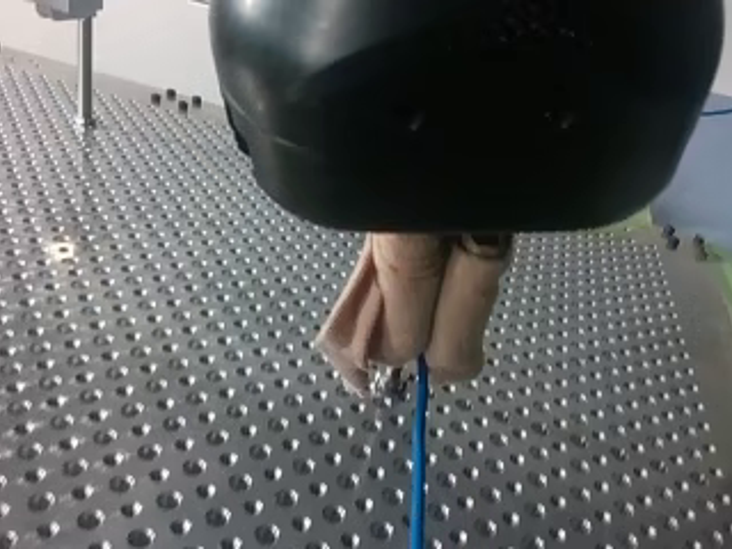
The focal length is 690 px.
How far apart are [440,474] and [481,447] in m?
0.032

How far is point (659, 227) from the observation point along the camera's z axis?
678 mm

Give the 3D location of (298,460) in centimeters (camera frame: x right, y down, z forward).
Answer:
(-2.9, 8.1, 29.9)

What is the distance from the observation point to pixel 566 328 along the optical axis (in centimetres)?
45.2

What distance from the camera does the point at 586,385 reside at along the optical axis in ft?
1.295

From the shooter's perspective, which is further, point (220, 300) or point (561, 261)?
point (561, 261)

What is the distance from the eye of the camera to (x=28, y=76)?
2.348ft

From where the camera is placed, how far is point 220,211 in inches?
20.30

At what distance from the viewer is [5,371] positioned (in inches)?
12.58

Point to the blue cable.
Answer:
[419,456]

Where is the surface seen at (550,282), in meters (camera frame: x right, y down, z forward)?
(0.137, 0.006, 0.513)

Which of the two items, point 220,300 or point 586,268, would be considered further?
point 586,268

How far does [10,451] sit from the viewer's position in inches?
10.79

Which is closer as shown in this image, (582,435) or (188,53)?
(582,435)

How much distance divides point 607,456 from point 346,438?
0.429ft

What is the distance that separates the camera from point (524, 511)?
0.968 feet

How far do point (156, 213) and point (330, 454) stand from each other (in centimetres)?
25.5

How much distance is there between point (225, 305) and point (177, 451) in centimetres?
12.3
